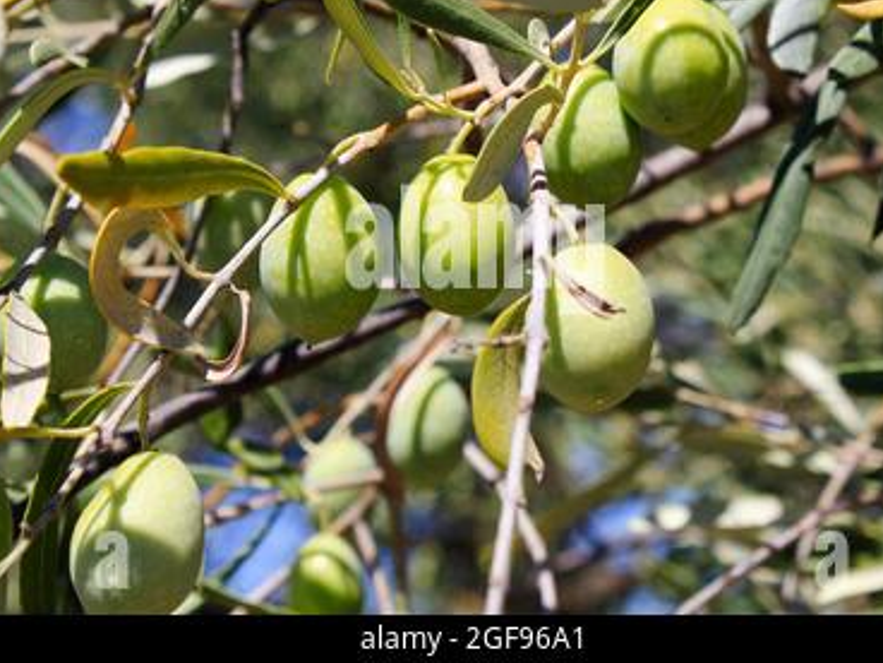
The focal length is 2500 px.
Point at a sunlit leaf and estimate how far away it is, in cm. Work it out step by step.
Position in the image: (22, 363)
Opposite edges: (22, 299), (22, 426)
Span in pixels = 426 − 299 = 127 px
Physical span ≈ 1.8 cm
Depth = focal length × physical span ÷ span in pixels = 2500 × 1.8 ÷ 127 = 35.4 cm
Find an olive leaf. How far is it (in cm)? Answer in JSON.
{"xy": [805, 159], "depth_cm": 42.1}
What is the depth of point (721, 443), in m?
0.556
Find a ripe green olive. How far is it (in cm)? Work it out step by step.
Position in the image: (322, 263)
Opposite edges: (308, 339), (339, 178)
Span in pixels = √((339 − 308)² + (339 − 178)²) = 164 px
Physical span ≈ 2.2 cm
Depth = focal length × physical span ÷ span in pixels = 2500 × 2.2 ÷ 164 = 33.5 cm
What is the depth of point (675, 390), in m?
0.554
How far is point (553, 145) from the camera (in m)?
0.353
